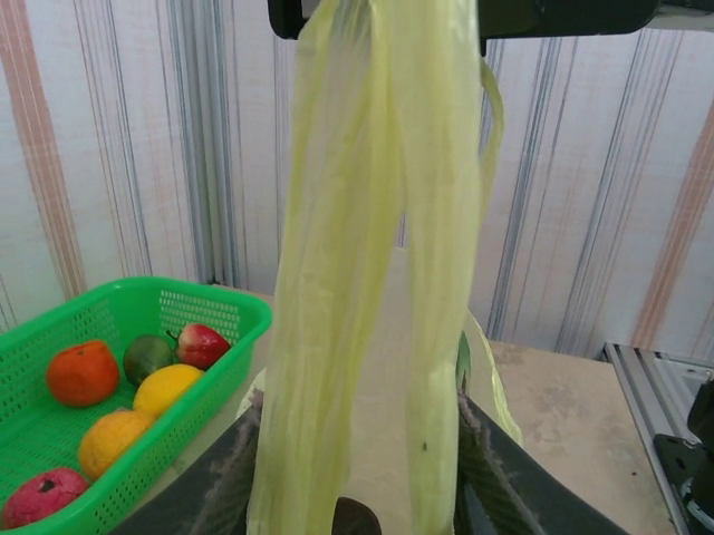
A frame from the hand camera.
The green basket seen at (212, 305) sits 61.3 cm from the camera.
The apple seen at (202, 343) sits 57.6 cm from the camera.
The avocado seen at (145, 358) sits 53.3 cm from the camera.
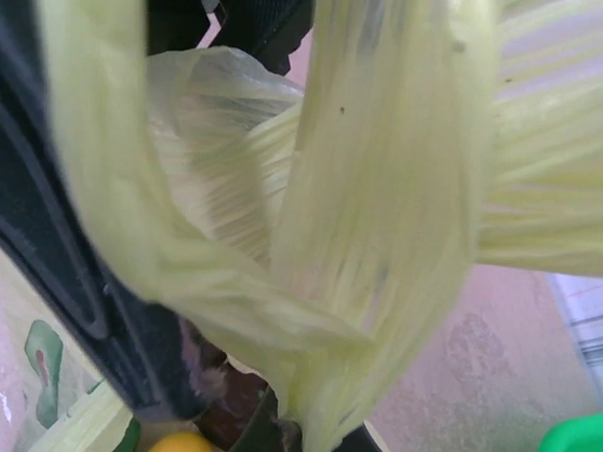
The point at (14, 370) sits 27.6 cm from the camera.
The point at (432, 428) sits 37.8 cm from the camera.
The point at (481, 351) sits 44.0 cm from the camera.
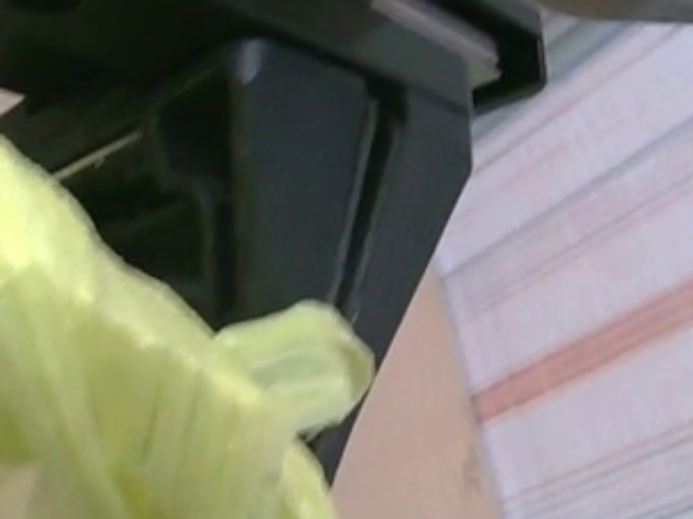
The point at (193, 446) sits 7.7 cm from the camera.
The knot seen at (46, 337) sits 7.0 cm from the camera.
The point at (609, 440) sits 68.8 cm from the camera.
